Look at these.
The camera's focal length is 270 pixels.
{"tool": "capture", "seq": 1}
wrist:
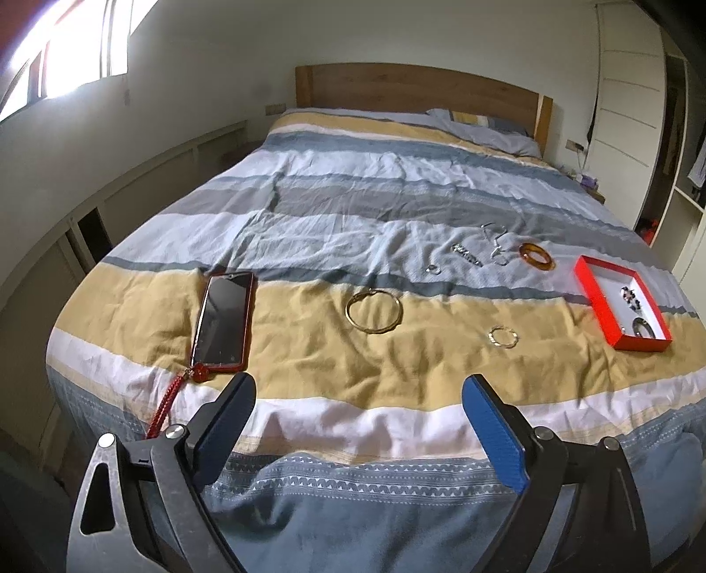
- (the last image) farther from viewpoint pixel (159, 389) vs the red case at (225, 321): the red case at (225, 321)
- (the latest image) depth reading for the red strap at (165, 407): 22.5 cm
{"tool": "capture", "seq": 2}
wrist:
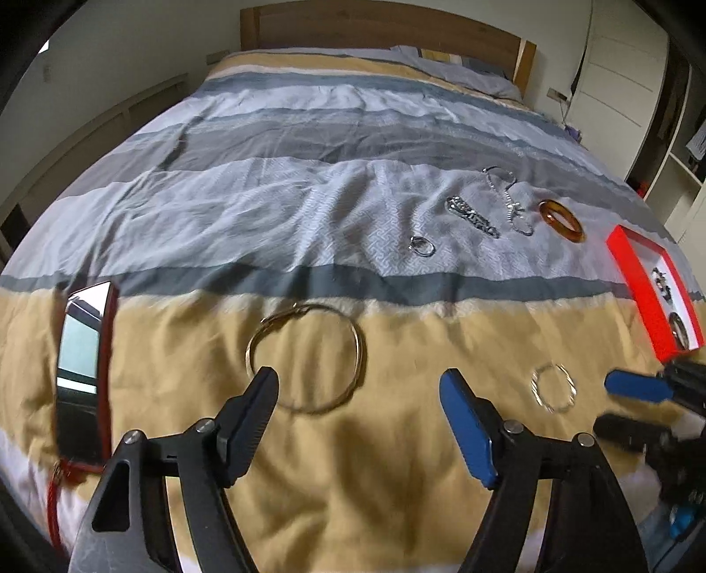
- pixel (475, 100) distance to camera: 77.7 cm
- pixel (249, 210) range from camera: 22.0 cm
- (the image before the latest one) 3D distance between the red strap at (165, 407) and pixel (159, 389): 2.9 cm
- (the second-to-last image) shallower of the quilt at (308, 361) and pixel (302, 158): the quilt at (308, 361)
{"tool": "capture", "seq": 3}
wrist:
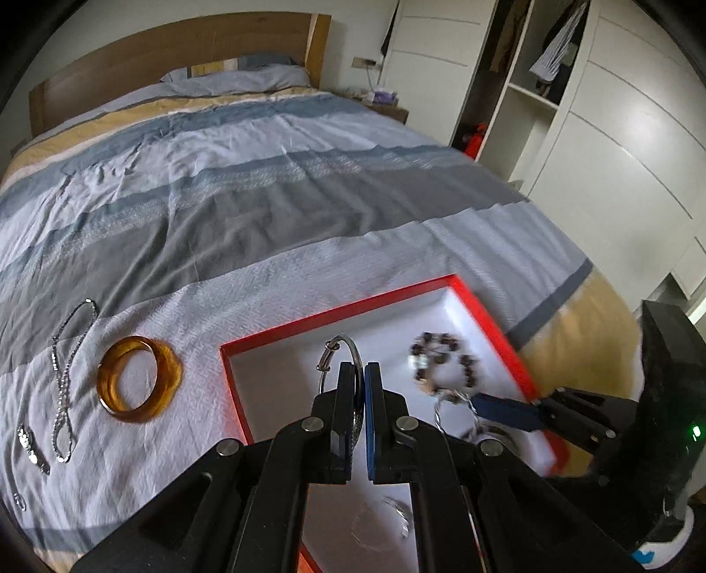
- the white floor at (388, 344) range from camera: 22.5 cm
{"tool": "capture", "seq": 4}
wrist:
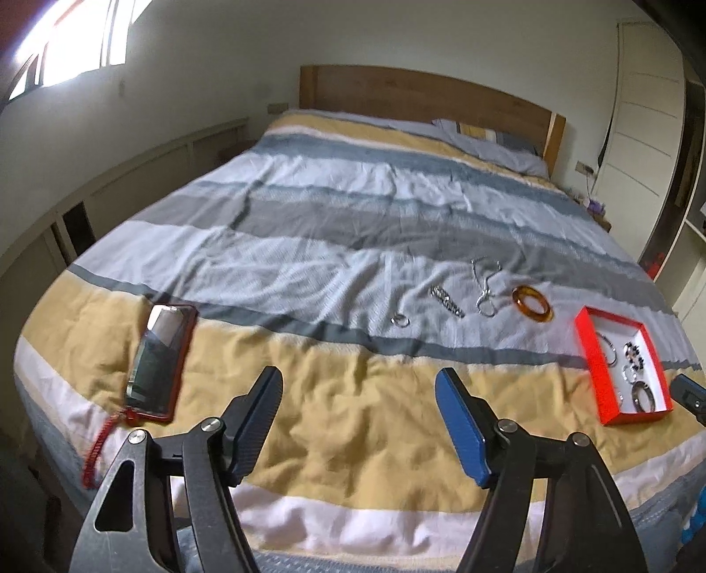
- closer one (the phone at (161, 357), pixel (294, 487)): pixel (294, 487)
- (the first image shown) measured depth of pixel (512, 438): 6.7 cm
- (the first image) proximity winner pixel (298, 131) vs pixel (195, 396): pixel (195, 396)
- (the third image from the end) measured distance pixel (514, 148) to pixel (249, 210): 53.5 cm
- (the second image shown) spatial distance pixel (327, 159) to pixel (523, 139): 56.2 cm
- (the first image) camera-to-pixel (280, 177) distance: 69.4 cm
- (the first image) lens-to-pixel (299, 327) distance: 31.7 cm
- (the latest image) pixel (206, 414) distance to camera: 22.7 cm
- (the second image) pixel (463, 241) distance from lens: 22.5 cm
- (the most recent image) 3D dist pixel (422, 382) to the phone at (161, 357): 31.0 cm
